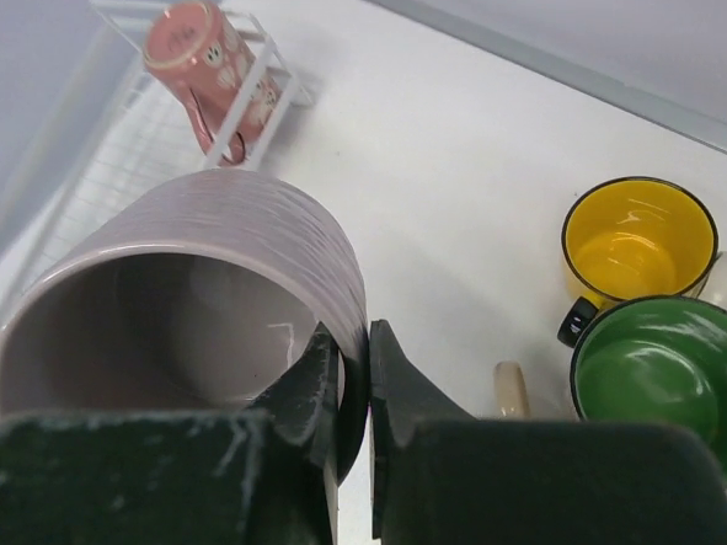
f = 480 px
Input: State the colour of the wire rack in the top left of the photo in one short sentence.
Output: The wire rack is white.
Input: Please tell me the depth of the spot at column 627, row 413 as seen from the camera. In cm, please. No need to be exact. Leave out the unit.
Output: 34
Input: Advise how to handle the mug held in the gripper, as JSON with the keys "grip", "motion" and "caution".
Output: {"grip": "keep a steady, moderate hold on the wall at the rim", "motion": "move slowly and lower it gently before releasing", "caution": "it looks glossy and may slip or chip if knocked against other objects"}
Input: Work out how far the yellow mug at column 639, row 238 is from the camera's viewpoint. In cm, please. No need to be exact. Leave out the unit.
Output: 37
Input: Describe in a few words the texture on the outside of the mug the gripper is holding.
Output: Fine, wavy ridged lines
